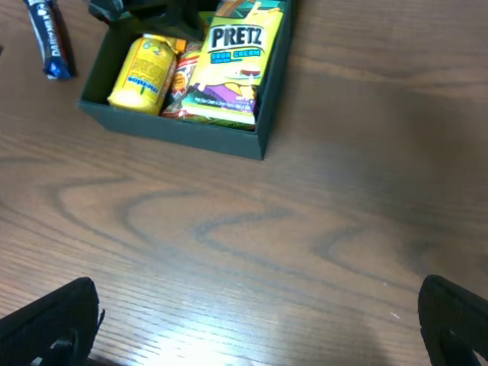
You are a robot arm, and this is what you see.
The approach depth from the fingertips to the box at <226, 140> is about 0.268 m.
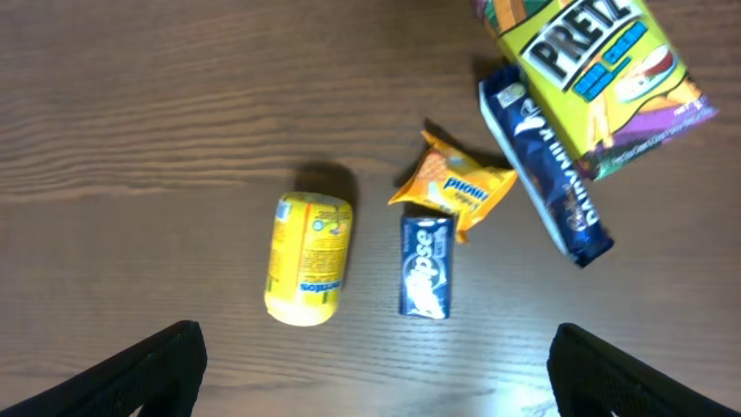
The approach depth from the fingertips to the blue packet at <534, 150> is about 0.175 m.
